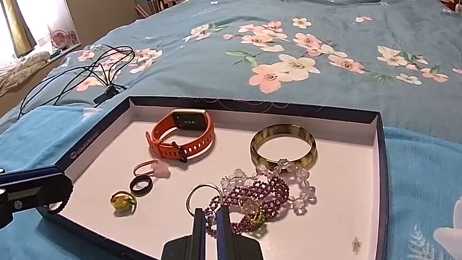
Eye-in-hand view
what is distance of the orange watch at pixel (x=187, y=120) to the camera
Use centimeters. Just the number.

30.6

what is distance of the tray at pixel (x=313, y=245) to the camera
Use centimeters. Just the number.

17.8

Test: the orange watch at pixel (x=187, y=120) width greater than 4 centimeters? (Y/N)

Y

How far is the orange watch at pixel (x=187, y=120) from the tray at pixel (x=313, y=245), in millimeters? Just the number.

187

